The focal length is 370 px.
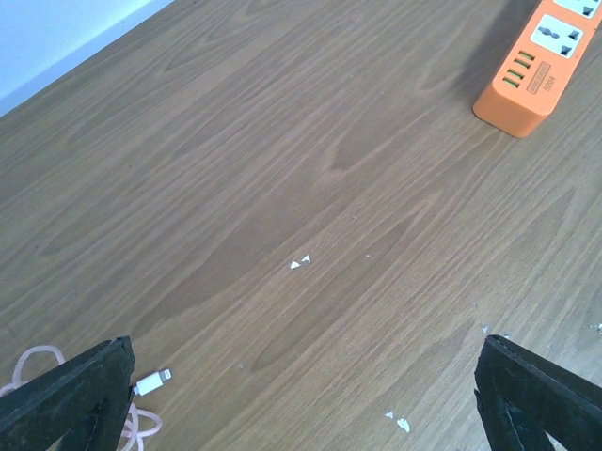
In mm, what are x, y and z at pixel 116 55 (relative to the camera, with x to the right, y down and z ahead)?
(-161, -152, 320)

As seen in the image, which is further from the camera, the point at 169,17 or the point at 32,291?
the point at 169,17

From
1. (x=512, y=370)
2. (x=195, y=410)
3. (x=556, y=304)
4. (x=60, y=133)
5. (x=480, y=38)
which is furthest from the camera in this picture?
(x=480, y=38)

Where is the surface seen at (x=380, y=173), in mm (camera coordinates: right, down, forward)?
(63, -43, 286)

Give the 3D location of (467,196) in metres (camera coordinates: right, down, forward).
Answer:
(0.128, -0.025, 0.280)

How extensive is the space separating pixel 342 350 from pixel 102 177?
0.725 feet

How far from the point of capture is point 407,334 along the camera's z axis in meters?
0.25

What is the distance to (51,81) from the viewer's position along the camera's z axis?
314mm

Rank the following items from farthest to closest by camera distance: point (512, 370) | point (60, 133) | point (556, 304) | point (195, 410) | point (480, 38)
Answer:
point (480, 38) → point (60, 133) → point (556, 304) → point (195, 410) → point (512, 370)

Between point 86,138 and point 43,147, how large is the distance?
0.03 meters

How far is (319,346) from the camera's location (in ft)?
0.80

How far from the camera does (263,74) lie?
0.32m

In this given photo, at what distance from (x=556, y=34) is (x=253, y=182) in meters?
0.27

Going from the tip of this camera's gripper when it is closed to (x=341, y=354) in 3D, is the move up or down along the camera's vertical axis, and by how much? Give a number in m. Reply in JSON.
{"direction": "down", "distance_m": 0.049}

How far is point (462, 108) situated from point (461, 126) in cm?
1.8

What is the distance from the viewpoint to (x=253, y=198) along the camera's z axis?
0.914 ft

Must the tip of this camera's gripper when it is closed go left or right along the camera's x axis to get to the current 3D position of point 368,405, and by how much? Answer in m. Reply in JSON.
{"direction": "right", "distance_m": 0.043}

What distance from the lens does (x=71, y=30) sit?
313 mm

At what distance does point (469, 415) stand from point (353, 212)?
154mm

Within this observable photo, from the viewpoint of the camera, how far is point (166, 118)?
300mm

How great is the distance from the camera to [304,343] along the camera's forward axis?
0.806 feet

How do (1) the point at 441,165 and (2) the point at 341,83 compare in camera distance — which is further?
(2) the point at 341,83

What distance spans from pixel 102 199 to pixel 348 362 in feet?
0.71

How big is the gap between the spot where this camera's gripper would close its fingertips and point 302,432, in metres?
0.16

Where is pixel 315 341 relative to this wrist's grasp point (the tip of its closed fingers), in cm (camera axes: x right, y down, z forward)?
(1.0, 4.1, 15.1)

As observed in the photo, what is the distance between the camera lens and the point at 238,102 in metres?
0.31

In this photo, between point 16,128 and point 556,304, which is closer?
point 556,304
